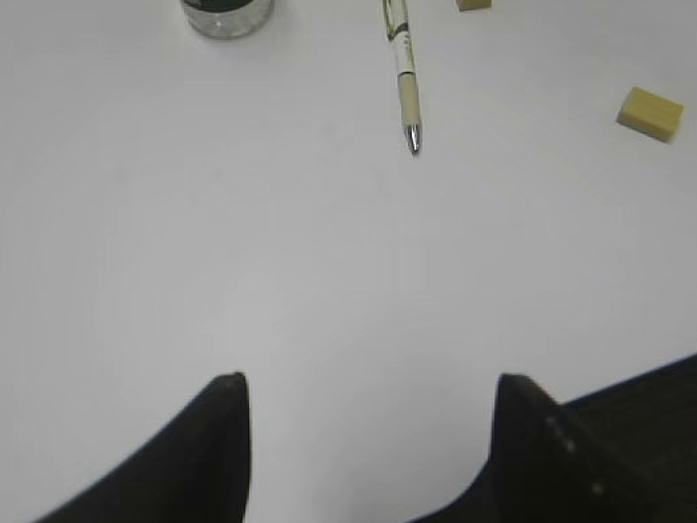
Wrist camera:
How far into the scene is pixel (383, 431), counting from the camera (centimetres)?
32.1
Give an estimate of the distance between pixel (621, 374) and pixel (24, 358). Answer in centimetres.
30.2
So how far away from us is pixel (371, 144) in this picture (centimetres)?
38.9
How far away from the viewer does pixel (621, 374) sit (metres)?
0.330
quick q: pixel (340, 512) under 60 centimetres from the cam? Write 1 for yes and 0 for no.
1
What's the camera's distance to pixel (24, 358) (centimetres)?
34.1
